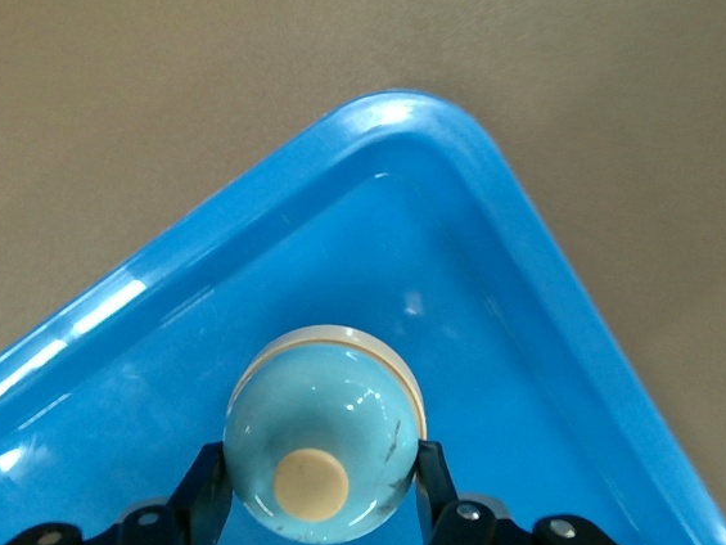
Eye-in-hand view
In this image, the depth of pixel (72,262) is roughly 18.5 centimeters.
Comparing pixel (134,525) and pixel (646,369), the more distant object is pixel (646,369).
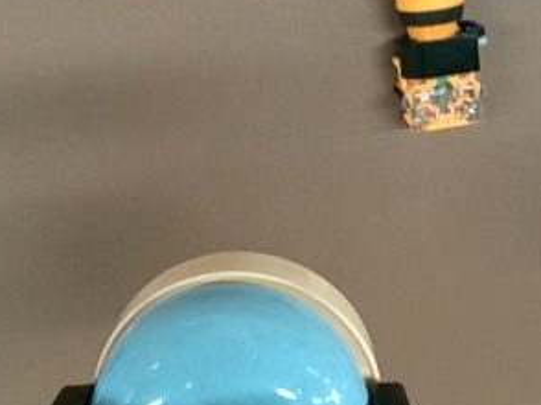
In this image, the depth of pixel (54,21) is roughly 32.2 centimeters.
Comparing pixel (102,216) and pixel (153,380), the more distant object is pixel (102,216).
